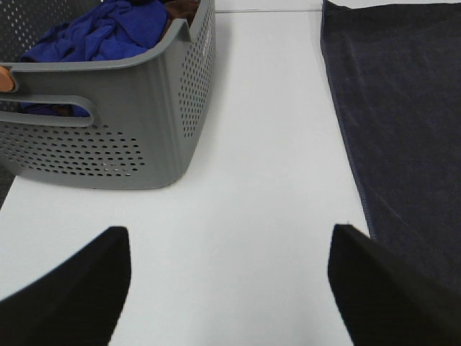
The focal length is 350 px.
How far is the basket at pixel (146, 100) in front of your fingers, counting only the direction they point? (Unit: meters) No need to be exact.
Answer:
About 0.21 meters.
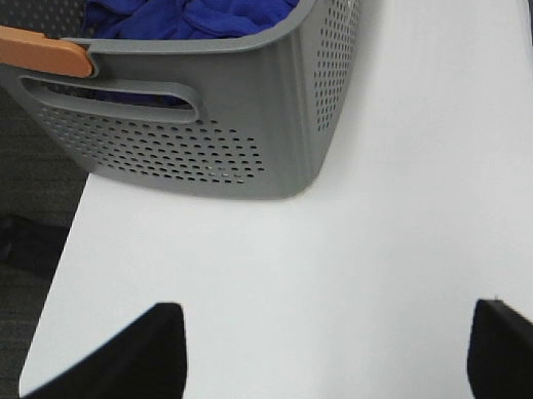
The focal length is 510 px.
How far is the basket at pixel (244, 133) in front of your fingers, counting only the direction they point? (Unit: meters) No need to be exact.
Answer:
About 0.24 meters.
